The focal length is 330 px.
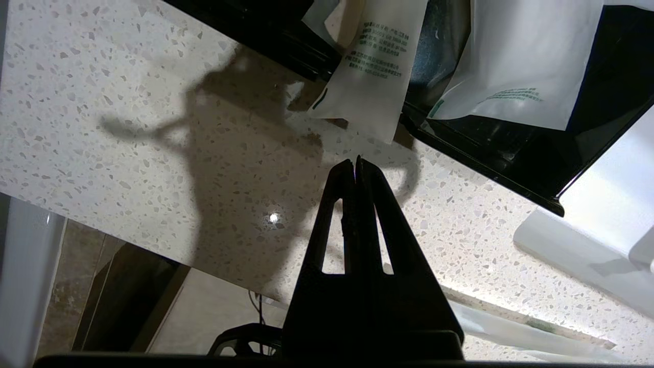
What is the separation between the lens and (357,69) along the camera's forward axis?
0.130 metres

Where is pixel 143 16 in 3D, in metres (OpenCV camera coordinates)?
(-0.093, -0.086, 0.166)

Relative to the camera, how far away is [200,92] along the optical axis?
0.604 feet

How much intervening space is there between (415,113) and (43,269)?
65.2 centimetres

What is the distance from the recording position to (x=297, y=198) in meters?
0.215

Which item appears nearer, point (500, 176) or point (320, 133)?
point (500, 176)

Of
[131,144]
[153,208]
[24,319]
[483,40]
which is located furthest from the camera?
[24,319]

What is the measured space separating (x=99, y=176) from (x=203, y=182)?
0.212 feet

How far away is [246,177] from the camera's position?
0.208m

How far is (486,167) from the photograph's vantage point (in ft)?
0.466

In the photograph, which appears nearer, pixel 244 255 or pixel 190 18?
pixel 190 18

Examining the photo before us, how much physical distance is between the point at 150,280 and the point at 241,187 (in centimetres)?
107.4

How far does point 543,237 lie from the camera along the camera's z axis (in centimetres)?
23.0

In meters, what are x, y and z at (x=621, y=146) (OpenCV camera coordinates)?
(0.179, -0.025, 0.202)

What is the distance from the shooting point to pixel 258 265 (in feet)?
0.792

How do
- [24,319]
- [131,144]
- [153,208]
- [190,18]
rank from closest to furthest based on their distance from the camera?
[190,18]
[131,144]
[153,208]
[24,319]

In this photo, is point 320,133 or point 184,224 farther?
point 184,224

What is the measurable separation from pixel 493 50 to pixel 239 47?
0.395 ft

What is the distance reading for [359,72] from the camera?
13.0 centimetres

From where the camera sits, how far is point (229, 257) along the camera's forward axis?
0.238 metres

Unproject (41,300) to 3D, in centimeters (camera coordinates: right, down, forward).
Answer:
(-49.2, 19.3, 56.9)

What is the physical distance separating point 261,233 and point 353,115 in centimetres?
12.5

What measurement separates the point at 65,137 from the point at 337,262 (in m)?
0.187
